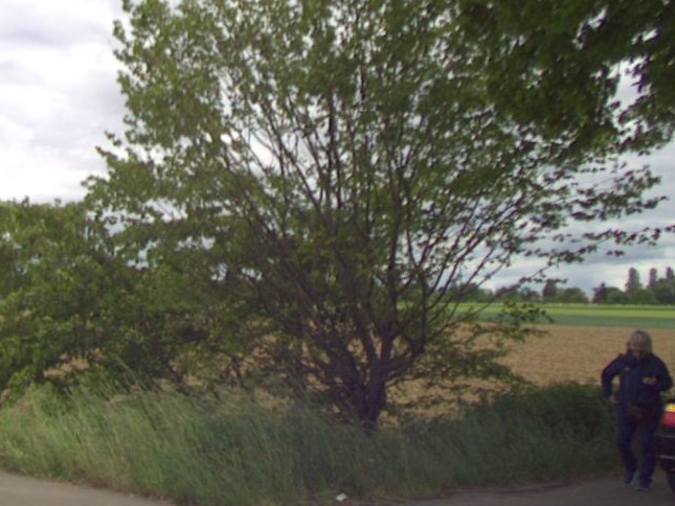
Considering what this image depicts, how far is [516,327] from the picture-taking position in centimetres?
1590

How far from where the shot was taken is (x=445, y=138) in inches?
548

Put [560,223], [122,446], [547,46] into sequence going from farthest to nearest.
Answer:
[560,223] > [547,46] > [122,446]

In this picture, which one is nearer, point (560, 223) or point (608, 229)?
point (608, 229)

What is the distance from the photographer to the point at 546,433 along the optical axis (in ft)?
44.6

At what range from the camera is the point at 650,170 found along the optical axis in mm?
16003

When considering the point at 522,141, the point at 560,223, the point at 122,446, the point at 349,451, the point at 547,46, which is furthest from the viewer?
the point at 560,223

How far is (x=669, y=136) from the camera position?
15455 millimetres

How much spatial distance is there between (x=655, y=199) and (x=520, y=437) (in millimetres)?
3794

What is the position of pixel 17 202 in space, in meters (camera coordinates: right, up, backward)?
(-4.76, 0.75, -15.08)

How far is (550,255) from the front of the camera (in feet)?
51.3

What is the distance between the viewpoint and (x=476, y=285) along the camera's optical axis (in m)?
14.8

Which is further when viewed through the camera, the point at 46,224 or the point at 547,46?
the point at 46,224

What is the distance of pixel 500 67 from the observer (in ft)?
45.2

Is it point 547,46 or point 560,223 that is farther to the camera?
point 560,223

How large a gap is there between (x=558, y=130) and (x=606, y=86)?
1.24 meters

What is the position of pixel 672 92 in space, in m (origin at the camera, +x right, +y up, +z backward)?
(3.63, 1.74, -12.78)

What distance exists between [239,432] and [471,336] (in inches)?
229

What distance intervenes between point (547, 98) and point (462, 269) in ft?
10.5

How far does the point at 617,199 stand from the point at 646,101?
6.36 feet

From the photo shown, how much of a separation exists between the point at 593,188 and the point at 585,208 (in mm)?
1125

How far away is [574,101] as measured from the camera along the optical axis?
1180 cm

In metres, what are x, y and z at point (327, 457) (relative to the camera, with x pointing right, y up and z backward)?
(-0.12, -1.83, -9.75)
